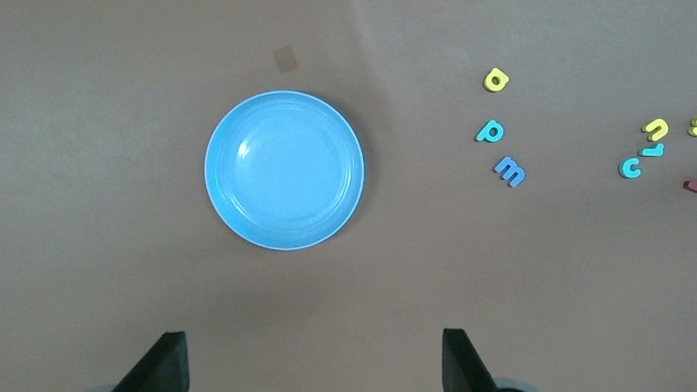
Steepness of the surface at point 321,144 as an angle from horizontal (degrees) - 3 degrees
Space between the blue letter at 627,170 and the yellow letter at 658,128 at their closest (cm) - 2.7 centimetres
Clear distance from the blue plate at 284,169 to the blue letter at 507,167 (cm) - 16.8 centimetres
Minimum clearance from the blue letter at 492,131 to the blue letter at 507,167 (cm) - 2.3 centimetres
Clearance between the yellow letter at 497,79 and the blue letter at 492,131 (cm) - 3.6 centimetres
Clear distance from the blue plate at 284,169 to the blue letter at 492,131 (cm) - 14.6 centimetres
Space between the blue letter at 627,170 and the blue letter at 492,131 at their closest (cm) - 15.4 centimetres
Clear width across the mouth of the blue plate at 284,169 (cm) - 18.6 centimetres
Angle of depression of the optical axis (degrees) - 81 degrees
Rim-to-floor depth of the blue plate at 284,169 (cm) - 1.6 centimetres
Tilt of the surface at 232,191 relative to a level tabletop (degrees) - 20 degrees
